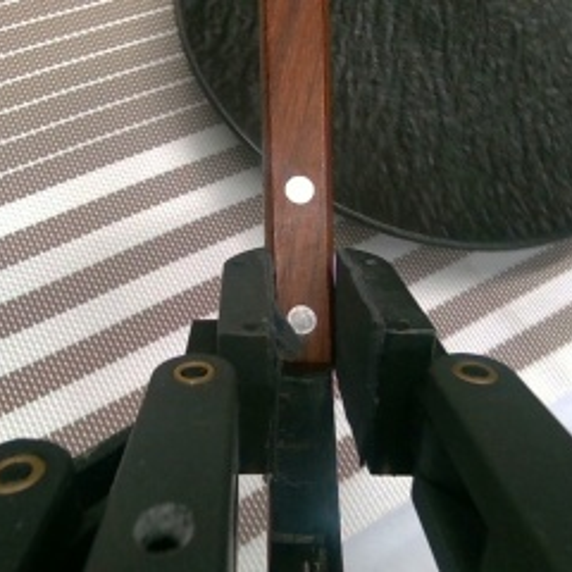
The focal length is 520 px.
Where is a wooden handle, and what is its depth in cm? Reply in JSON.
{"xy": [303, 272], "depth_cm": 10.4}
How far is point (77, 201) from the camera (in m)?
0.184
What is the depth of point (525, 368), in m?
0.184
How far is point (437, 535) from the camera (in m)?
0.073
